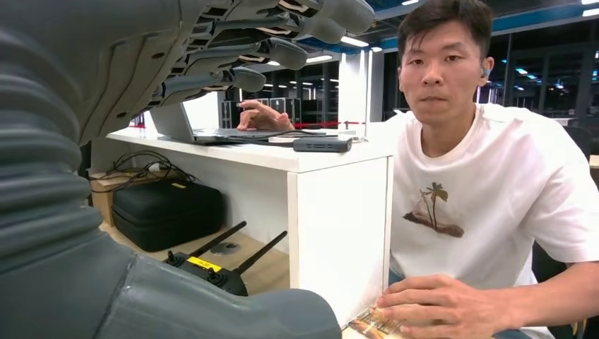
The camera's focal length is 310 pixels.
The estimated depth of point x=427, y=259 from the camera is 28.7 inches.
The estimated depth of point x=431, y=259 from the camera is 28.5 inches.
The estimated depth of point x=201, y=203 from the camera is 28.7 inches.
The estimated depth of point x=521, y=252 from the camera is 24.7 inches.
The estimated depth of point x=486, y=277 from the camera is 26.3 inches.
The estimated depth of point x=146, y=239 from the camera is 25.5 inches.
